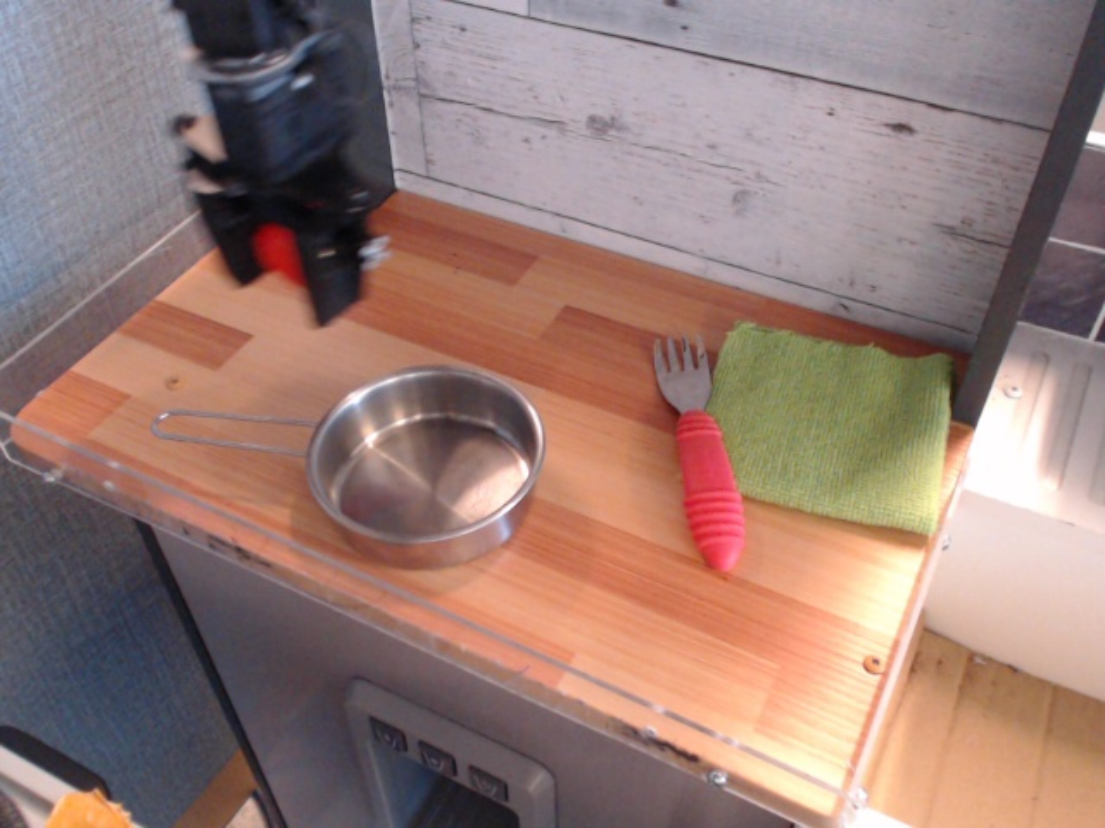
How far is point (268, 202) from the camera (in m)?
0.414
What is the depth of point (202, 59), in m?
0.362
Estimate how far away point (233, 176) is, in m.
0.425
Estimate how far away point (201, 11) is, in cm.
34.9
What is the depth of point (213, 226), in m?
0.431
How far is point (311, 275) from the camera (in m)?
0.408
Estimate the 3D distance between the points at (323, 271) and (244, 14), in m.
0.096
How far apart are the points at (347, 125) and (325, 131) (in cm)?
1.2
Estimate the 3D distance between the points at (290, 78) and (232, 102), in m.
0.026
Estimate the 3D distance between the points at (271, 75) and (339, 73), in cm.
3.9
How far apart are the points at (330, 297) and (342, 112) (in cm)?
7.1
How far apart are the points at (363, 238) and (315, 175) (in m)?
0.031
